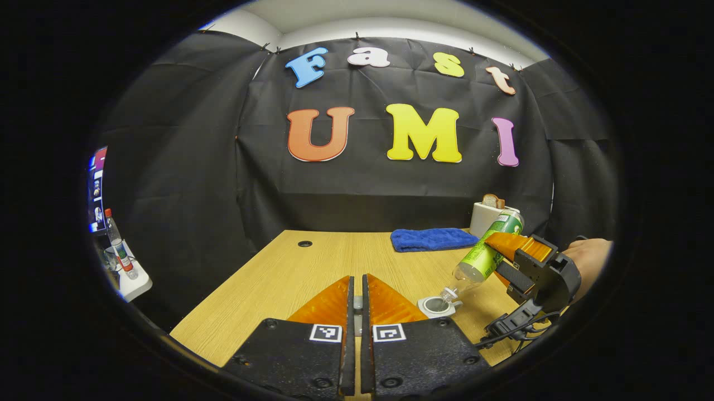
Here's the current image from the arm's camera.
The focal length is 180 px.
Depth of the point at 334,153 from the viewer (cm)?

Approximately 71.1 centimeters.

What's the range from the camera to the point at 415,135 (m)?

It's 0.677 meters away.

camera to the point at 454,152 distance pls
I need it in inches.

26.2 inches or so.

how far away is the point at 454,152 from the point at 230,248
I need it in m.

Roughly 1.105 meters in a straight line.

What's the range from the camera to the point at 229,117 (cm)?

Approximately 58.3 centimeters.

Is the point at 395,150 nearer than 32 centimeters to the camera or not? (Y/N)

N

